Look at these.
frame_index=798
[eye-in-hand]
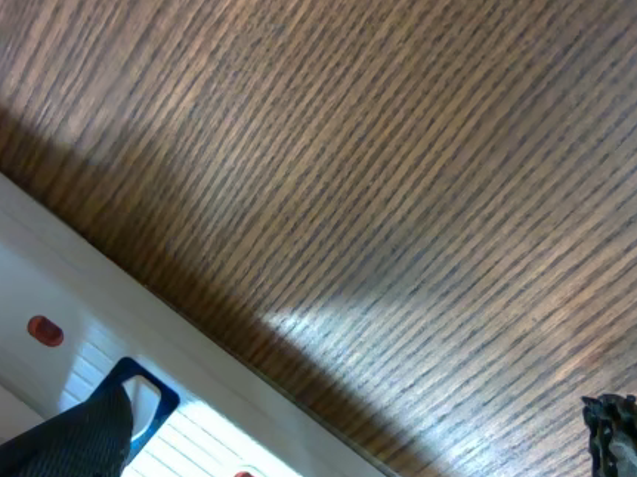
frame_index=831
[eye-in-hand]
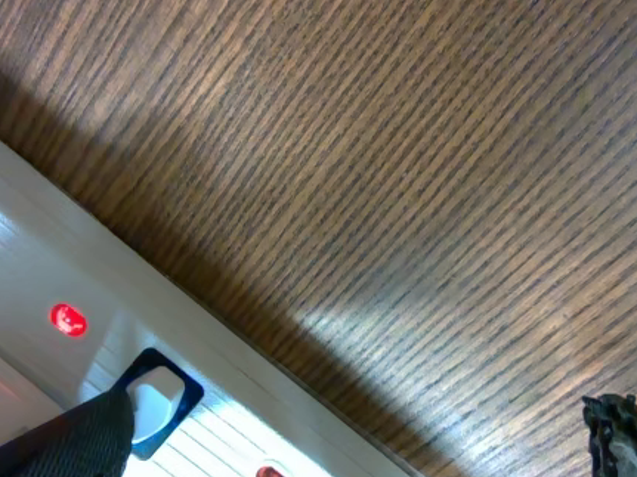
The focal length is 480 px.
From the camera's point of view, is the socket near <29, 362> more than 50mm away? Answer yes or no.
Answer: Yes
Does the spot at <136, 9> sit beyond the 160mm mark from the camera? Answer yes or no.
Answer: No
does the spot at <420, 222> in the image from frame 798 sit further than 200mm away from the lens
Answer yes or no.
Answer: No
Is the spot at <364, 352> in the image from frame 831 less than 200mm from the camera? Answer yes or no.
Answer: Yes
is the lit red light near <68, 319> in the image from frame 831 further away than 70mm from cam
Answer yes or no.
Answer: Yes
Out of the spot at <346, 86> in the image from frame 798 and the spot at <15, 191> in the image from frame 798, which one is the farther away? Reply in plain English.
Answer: The spot at <15, 191> in the image from frame 798, by depth.
